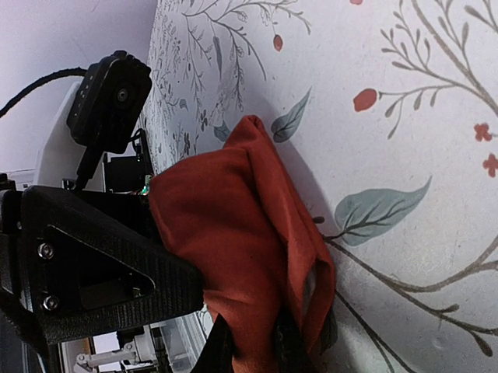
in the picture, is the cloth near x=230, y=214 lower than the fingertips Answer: No.
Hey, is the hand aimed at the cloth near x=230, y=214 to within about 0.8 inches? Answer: No.
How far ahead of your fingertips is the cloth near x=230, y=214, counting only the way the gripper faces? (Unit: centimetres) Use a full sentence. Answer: To be level with the cloth near x=230, y=214, the gripper must still advance 2.0 centimetres.
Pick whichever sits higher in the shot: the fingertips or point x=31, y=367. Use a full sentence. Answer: The fingertips are higher in the shot.
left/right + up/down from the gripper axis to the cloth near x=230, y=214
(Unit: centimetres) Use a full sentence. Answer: To center the cloth near x=230, y=214 on the tool axis, the gripper moves 0.8 centimetres to the left and 3.7 centimetres up.
